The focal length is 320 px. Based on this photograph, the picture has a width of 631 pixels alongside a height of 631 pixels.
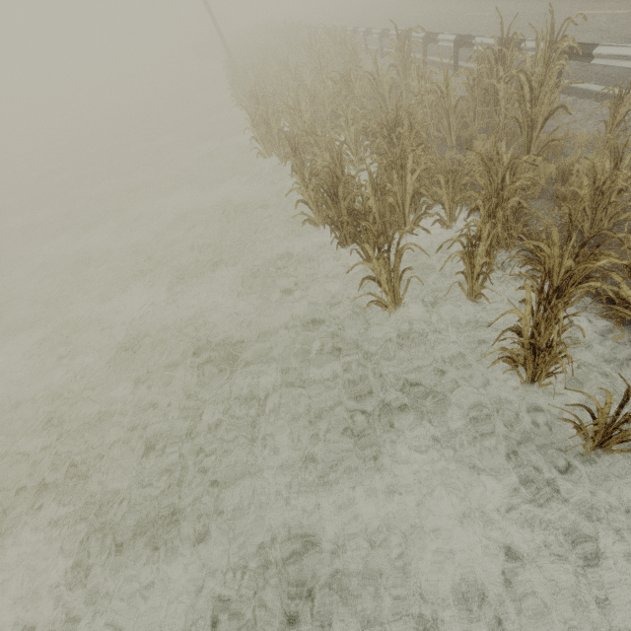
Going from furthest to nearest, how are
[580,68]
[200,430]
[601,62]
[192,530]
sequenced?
[580,68]
[601,62]
[200,430]
[192,530]

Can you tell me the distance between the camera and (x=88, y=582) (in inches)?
155

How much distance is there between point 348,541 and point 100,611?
3.06 metres

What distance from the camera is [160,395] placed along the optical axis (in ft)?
18.4

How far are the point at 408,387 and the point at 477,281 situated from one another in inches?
70.0

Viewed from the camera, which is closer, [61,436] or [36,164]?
[61,436]

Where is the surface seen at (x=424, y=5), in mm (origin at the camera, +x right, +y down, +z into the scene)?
(6431, -18305, 18625)

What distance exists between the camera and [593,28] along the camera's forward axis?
8.60m

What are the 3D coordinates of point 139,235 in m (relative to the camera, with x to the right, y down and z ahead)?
(-5.96, -2.72, 10.68)

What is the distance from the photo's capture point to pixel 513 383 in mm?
3889

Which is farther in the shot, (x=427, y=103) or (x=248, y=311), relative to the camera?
(x=427, y=103)

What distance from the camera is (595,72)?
7.07 metres

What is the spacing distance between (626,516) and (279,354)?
14.4ft

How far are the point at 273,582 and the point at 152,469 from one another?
2.45 meters

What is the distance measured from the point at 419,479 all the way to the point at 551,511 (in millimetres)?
1213

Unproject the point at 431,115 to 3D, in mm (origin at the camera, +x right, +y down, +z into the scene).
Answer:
(2758, -4754, 7512)

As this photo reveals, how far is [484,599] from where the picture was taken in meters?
2.79

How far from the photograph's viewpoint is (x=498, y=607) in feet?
8.98

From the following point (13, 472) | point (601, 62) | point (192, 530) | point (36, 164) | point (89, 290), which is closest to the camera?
point (192, 530)

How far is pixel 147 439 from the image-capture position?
5.08m

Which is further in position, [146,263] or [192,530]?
[146,263]
